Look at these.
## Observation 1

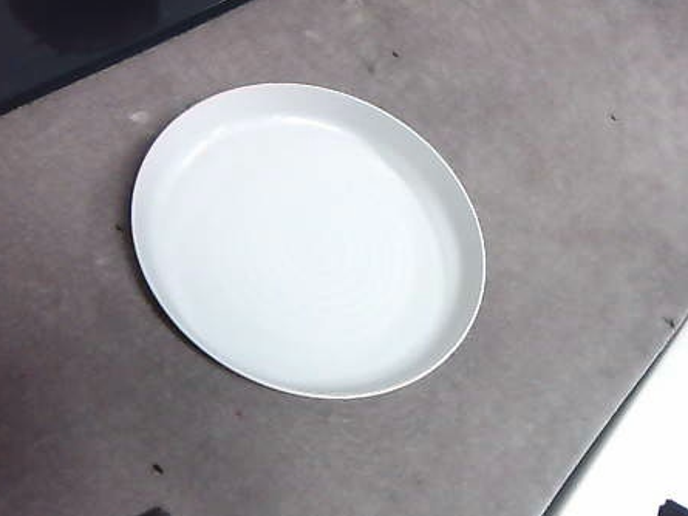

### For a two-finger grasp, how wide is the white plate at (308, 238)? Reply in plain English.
It measures about 19.0 centimetres.

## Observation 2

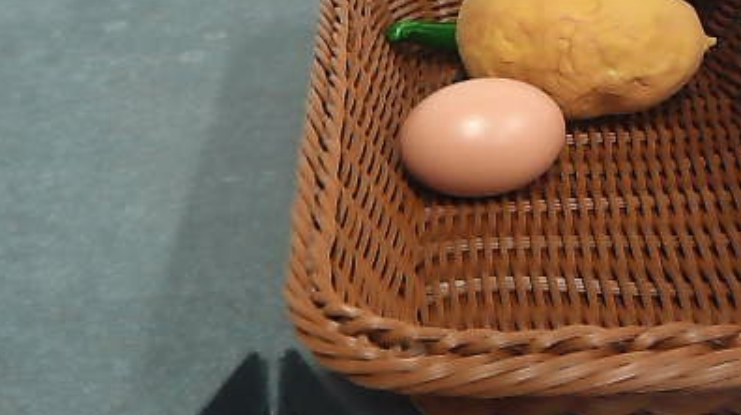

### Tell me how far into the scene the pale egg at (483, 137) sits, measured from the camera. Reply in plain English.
29.8 centimetres.

